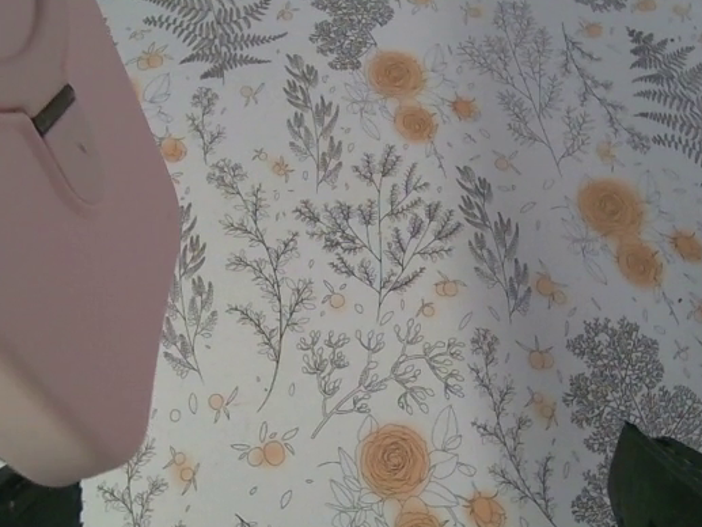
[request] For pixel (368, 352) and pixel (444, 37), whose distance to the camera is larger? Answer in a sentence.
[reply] Checking pixel (368, 352) against pixel (444, 37), the farther from the camera turns out to be pixel (444, 37).
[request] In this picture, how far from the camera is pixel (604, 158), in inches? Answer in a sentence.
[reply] The image puts pixel (604, 158) at a depth of 15.9in.
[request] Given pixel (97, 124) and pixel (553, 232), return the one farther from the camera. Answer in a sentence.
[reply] Of pixel (97, 124) and pixel (553, 232), the more distant from the viewpoint is pixel (553, 232).
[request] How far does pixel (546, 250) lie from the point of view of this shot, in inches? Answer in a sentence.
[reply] From the lens, pixel (546, 250) is about 14.7in away.
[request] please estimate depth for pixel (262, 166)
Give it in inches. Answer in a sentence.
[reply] From the viewpoint of this photo, pixel (262, 166) is 14.8in away.
